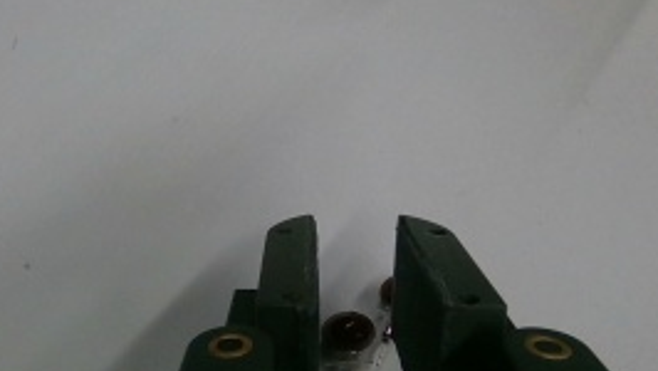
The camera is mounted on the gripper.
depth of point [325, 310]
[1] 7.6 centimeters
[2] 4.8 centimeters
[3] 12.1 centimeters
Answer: 3
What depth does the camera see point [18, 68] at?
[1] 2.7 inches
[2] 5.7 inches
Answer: 2
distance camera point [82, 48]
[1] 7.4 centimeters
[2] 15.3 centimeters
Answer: 2
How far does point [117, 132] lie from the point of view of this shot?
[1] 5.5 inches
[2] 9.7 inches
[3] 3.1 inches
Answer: 1
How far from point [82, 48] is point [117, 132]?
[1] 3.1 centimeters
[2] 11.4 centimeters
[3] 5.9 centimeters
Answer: 1
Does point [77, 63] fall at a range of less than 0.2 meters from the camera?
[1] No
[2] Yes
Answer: 2
